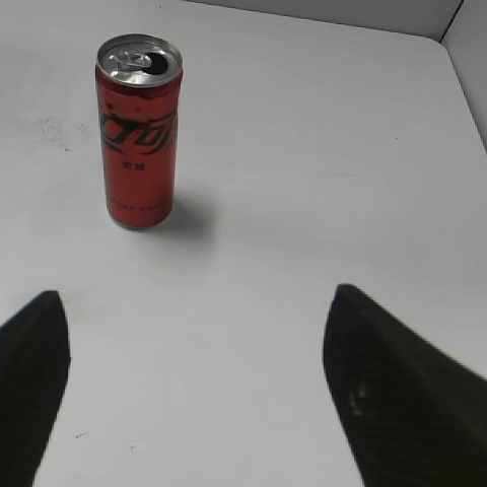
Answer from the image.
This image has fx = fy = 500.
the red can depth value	31.5cm.
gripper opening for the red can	5.0cm.
